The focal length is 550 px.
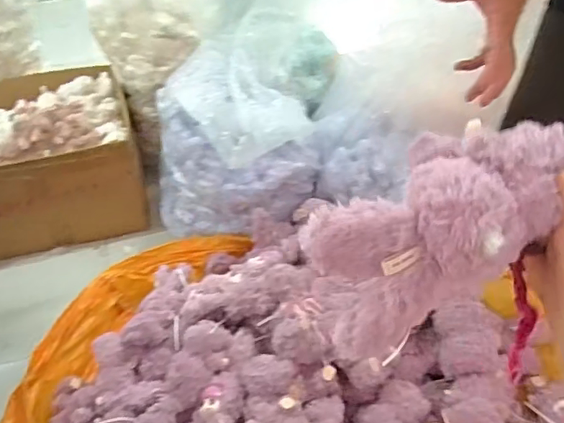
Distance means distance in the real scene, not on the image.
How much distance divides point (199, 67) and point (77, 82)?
659mm

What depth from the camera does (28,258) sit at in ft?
4.77

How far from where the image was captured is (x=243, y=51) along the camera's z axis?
50.17 inches

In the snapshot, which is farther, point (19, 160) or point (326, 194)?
point (19, 160)

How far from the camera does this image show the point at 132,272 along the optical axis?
1271 mm

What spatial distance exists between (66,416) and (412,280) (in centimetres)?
81.1

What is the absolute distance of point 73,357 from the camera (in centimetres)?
113.4

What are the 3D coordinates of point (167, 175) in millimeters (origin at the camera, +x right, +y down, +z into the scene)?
(-293, -92, 1417)

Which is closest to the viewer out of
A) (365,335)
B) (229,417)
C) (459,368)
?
(365,335)

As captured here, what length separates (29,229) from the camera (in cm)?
150.6

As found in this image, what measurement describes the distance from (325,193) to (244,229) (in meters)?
0.21

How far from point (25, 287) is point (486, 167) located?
4.321 feet

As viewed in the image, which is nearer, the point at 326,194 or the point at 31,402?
the point at 31,402

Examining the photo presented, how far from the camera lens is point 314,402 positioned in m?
0.93

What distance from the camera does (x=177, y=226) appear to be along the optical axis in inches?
56.26

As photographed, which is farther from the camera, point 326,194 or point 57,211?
point 57,211

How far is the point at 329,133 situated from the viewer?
1321 millimetres

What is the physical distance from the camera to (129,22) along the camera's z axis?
1.50m

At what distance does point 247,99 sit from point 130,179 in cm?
49.2

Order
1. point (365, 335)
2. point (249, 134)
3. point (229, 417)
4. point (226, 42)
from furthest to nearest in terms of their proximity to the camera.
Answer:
1. point (226, 42)
2. point (249, 134)
3. point (229, 417)
4. point (365, 335)

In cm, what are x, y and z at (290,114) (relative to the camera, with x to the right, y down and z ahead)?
(2.0, -22.1, 126.4)

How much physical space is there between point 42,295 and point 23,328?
0.306 feet

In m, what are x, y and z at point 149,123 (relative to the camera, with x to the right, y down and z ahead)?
(-0.398, -0.264, 1.651)
